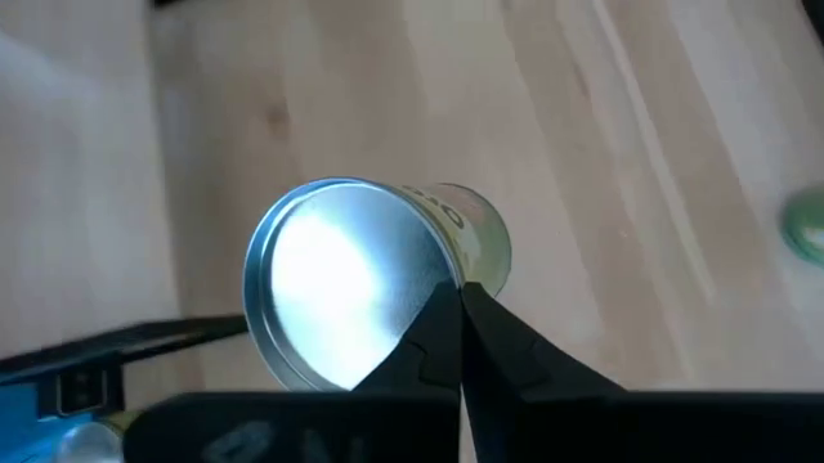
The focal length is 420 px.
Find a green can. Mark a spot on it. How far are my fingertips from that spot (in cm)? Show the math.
Where the fingertips would meet: pixel (451, 300), depth ≈ 10.9 cm
Green can: pixel (802, 216), depth ≈ 31.2 cm
Ahead = object depth − fingertip depth = 31.2 − 10.9 = 20.3 cm
Right of the fingertips ≈ 28.6 cm
Down from the fingertips ≈ -2.8 cm
Total distance = √(ahead² + right² + down²) = √(20.3² + 28.6² + (-2.8)²) = 35.2 cm
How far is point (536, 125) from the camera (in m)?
0.386
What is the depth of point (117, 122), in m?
0.290
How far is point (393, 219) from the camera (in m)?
0.117
